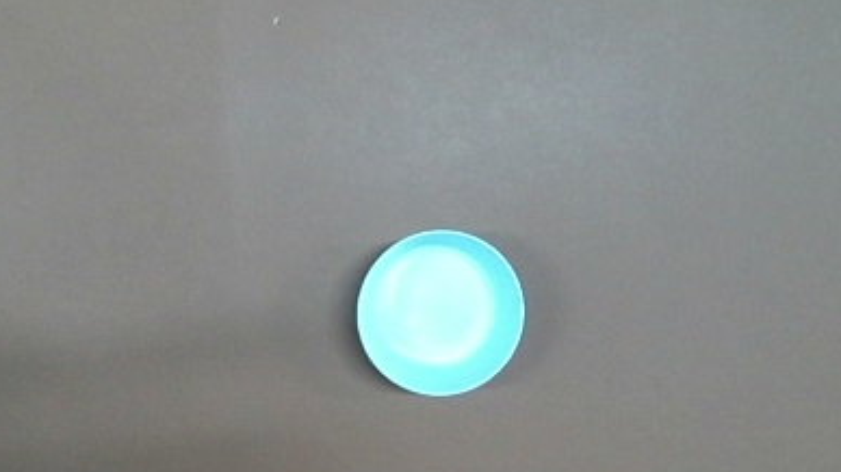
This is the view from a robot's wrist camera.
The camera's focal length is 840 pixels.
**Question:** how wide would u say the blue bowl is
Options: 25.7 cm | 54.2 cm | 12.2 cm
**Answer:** 12.2 cm

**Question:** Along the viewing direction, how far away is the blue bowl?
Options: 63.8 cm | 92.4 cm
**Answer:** 63.8 cm

